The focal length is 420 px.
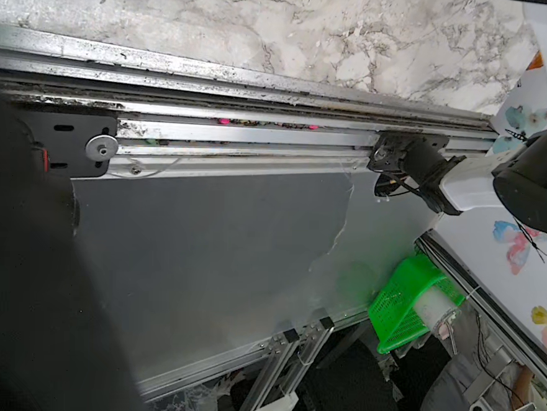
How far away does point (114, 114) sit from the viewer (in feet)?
1.132

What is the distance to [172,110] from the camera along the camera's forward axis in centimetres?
37.8

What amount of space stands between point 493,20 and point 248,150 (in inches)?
15.61

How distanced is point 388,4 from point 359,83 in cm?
9.3

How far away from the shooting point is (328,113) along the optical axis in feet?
1.625

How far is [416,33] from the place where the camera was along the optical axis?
1.629 feet

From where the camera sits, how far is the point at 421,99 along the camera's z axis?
1.880 feet

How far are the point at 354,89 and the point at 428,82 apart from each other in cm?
14.0

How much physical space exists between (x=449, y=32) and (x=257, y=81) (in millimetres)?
292

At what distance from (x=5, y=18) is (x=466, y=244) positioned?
93.0 cm

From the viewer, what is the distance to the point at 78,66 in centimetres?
32.5

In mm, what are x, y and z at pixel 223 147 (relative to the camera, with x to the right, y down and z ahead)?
(-50, -59, 439)

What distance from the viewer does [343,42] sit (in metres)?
0.448

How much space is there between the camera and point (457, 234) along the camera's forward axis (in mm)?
955

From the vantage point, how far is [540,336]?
870mm

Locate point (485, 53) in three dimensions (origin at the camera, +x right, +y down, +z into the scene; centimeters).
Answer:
(31.8, -21.2, 57.3)

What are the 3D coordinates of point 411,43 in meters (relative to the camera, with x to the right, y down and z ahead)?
(0.179, -0.195, 0.501)
